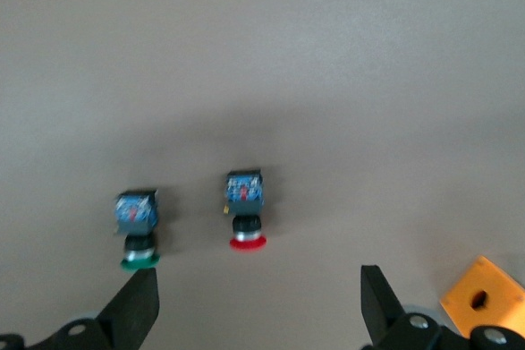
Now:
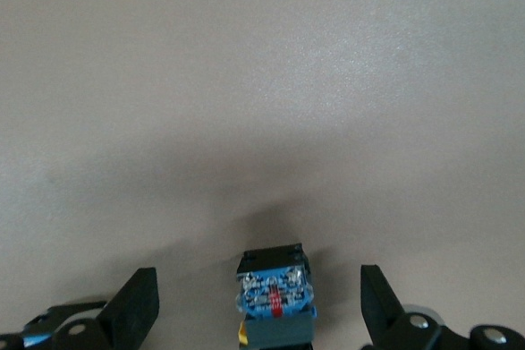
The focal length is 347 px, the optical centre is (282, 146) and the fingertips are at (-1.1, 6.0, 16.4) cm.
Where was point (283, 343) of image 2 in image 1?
[245, 214]
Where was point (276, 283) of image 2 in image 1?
[244, 184]
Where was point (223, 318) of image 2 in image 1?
[216, 200]
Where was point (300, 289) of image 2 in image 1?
[255, 188]
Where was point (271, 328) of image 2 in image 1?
[240, 206]
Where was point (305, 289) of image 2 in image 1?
[258, 189]
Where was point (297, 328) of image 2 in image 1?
[252, 207]
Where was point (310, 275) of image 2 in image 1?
[263, 183]
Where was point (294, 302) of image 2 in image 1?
[252, 194]
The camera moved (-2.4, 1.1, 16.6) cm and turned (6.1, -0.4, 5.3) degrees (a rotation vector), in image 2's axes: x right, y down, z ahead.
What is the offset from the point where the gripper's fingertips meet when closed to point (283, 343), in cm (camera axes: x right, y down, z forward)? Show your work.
Same point in image 1: (245, 214)
Lens distortion: small
With the camera's turn undone = (245, 214) rotated by (-6.1, 0.4, -5.3) degrees = (255, 256)
Parallax in y = 256 - 343 = -87 px
Pixels from centre = 256 - 146 = 110 px
Depth = (focal length * move down - pixels from centre * move ahead) / parallax = (347 * 1.1 - 110 * 16.6) / (-87) = (381.7 - 1826) / (-87) = -1444.3 / (-87) = 16.6 cm
Right of the camera = (x - centre x) * depth / focal length = (283 - 282) * 16.6 / 347 = 0.0 cm
Down from the camera = (y - centre y) * depth / focal length = (343 - 146) * 16.6 / 347 = 9.4 cm
Offset = (right, down, depth) - fingertips = (0.0, 9.4, 16.6) - (-1.1, 6.0, 16.4) = (1.1, 3.4, 0.2) cm
Between the fingers? no
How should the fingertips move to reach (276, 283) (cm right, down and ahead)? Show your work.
Same point in image 1: (244, 184)
Lens distortion: small
With the camera's turn undone = (244, 184) rotated by (-6.1, 0.4, -5.3) degrees = (251, 225)
Parallax in y = 225 - 283 = -58 px
Pixels from centre = 225 - 146 = 79 px
Depth = (focal length * move down - pixels from centre * move ahead) / parallax = (347 * 1.1 - 79 * 16.6) / (-58) = (381.7 - 1311.4) / (-58) = -929.7 / (-58) = 16.0 cm
Right of the camera = (x - centre x) * depth / focal length = (276 - 282) * 16.0 / 347 = -0.3 cm
Down from the camera = (y - centre y) * depth / focal length = (283 - 146) * 16.0 / 347 = 6.3 cm
Offset = (right, down, depth) - fingertips = (-0.3, 6.3, 16.0) - (-1.1, 6.0, 16.4) = (0.8, 0.3, -0.4) cm
Between the fingers? yes
